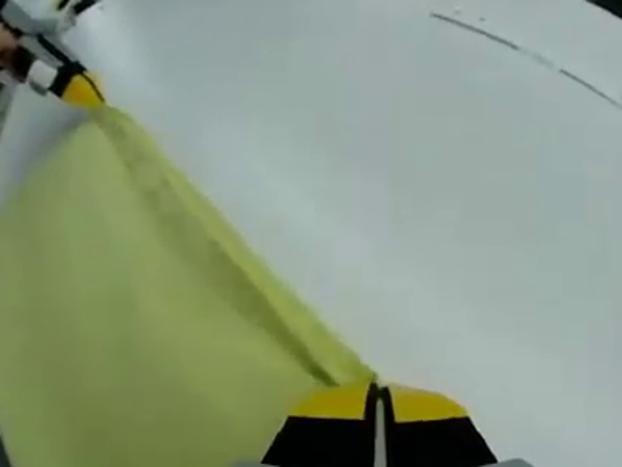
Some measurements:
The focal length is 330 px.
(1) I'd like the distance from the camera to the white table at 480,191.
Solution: In this image, the depth of the white table at 480,191 is roughly 0.169 meters.
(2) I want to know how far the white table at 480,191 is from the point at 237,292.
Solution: The 3D distance between the white table at 480,191 and the point at 237,292 comes to 0.141 meters.
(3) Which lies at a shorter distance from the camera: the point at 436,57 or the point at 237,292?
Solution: In the depth comparison of the point at 436,57 and the point at 237,292, the closer one is the point at 237,292.
